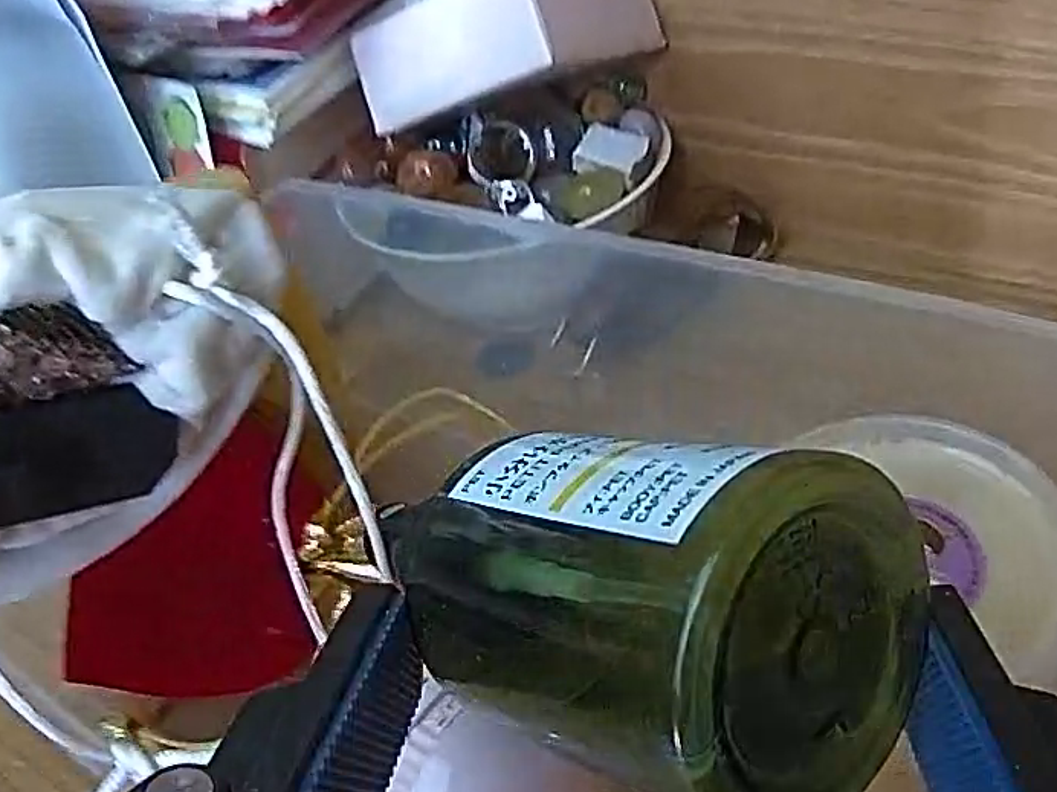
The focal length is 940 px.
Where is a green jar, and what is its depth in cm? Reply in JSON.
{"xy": [711, 623], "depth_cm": 8.6}
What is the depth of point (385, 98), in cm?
27.7
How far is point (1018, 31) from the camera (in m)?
0.26
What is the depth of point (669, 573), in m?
0.09
